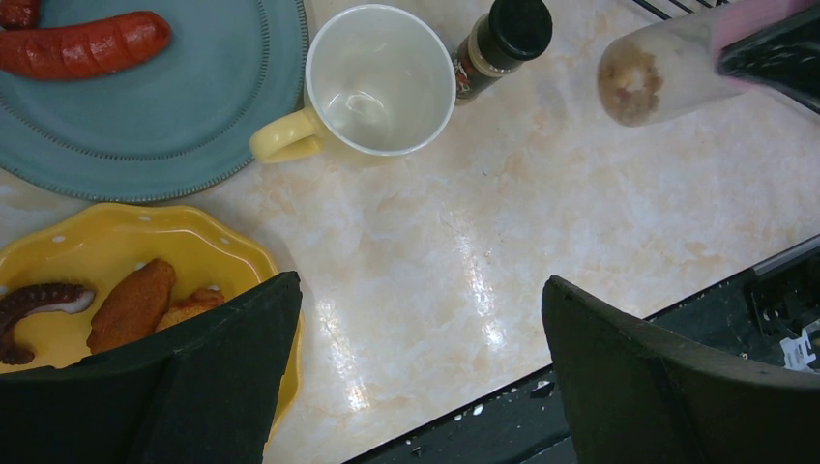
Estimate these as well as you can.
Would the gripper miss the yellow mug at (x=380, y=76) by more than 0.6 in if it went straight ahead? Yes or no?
yes
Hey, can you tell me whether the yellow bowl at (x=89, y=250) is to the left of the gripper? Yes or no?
yes
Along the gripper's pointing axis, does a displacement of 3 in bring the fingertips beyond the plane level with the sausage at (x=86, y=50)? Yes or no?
no
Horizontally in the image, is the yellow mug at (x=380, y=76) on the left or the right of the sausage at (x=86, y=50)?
right
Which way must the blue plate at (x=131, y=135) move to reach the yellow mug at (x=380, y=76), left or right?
right
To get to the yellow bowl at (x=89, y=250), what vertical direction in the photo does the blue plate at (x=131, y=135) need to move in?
down
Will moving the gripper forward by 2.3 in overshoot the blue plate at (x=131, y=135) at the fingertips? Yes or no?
no
